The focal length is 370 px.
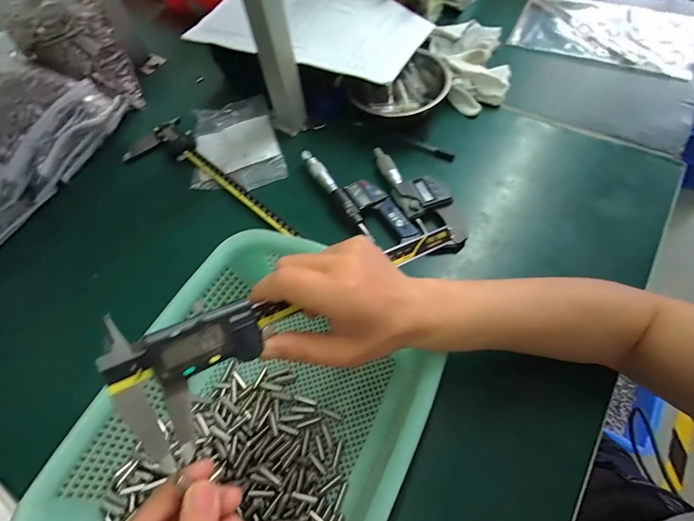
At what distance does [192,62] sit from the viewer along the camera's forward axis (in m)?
0.61

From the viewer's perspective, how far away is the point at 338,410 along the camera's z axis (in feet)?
1.08

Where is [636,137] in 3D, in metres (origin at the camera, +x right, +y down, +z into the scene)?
(0.352, -0.149, 0.453)

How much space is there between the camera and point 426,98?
1.603ft

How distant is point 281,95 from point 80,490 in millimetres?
431

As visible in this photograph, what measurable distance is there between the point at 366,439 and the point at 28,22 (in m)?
0.64

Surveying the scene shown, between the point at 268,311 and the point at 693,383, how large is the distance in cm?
28.7

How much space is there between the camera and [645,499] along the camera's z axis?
0.33 meters

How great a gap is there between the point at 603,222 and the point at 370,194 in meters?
0.26

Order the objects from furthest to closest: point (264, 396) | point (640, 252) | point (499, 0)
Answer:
1. point (499, 0)
2. point (640, 252)
3. point (264, 396)

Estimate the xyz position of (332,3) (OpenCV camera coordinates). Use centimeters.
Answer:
(-2.0, -36.6, 53.0)

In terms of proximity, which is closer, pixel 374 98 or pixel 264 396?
pixel 264 396

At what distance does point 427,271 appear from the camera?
0.39 meters

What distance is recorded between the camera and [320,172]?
0.45m

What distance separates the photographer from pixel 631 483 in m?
0.34

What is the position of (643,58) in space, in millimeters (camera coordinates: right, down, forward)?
(413, -282, 519)

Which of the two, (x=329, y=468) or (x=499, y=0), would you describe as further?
(x=499, y=0)

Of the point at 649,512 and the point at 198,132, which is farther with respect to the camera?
the point at 198,132

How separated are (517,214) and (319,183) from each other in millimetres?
228

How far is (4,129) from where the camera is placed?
17.06 inches

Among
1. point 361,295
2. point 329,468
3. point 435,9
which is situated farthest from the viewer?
point 435,9

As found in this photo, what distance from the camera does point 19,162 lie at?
17.11 inches

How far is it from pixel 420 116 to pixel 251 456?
0.43 meters
